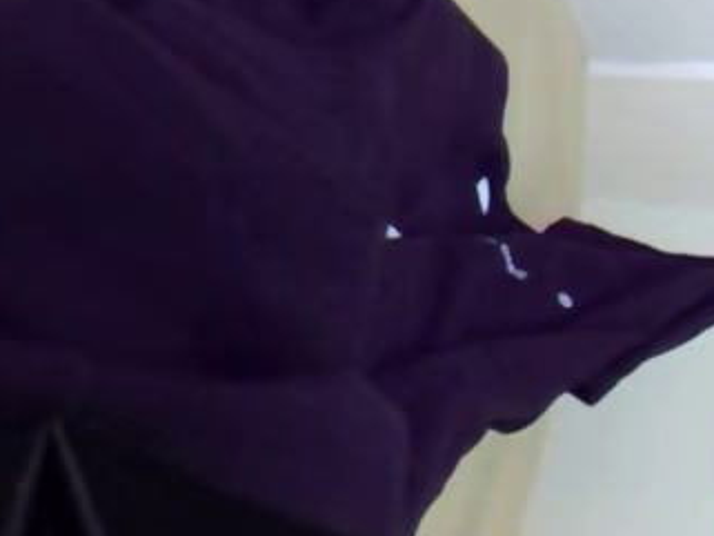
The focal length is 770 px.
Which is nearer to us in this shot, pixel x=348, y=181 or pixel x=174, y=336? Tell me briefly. Of pixel x=348, y=181 and pixel x=174, y=336, the lower depth value goes to pixel x=174, y=336.
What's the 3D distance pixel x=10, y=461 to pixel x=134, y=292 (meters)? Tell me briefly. The vector from pixel x=10, y=461 to pixel x=134, y=292 has a length of 0.082 meters.
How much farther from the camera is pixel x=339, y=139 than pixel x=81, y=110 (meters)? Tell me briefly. Pixel x=339, y=139 sits deeper in the scene than pixel x=81, y=110, by 0.054 meters.
